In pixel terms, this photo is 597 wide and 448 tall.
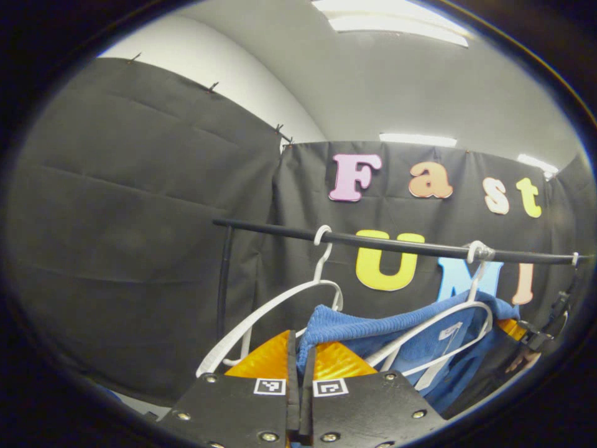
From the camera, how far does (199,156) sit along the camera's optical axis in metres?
0.784

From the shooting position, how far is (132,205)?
536mm

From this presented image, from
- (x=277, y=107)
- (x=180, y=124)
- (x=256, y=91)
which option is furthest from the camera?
(x=277, y=107)

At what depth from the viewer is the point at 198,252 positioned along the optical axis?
78.8 centimetres

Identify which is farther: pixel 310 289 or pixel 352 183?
pixel 352 183

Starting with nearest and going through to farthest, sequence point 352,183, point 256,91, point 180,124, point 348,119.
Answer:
point 180,124 < point 352,183 < point 256,91 < point 348,119

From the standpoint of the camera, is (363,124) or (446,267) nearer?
(446,267)

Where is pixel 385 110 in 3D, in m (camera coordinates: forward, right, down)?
(2.109, 1.204, -1.774)

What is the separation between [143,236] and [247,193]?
604mm

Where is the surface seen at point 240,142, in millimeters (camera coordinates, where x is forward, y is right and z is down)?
(988, -322, -520)

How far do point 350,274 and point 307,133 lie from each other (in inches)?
91.13

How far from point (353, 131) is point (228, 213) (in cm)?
285.4

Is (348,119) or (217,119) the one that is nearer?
(217,119)

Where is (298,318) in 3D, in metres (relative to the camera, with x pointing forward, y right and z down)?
(0.851, 0.000, 0.515)

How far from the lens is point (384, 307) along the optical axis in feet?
2.535

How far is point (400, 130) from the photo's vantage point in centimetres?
250.8

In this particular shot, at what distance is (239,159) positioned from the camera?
98.7 cm

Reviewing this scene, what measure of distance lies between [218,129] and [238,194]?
41.6cm

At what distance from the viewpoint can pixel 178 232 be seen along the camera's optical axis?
0.708 m

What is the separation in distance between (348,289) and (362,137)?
309.5cm

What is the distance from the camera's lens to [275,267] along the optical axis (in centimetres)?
96.8

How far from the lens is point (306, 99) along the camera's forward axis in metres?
2.182

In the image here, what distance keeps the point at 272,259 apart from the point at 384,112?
265.6cm
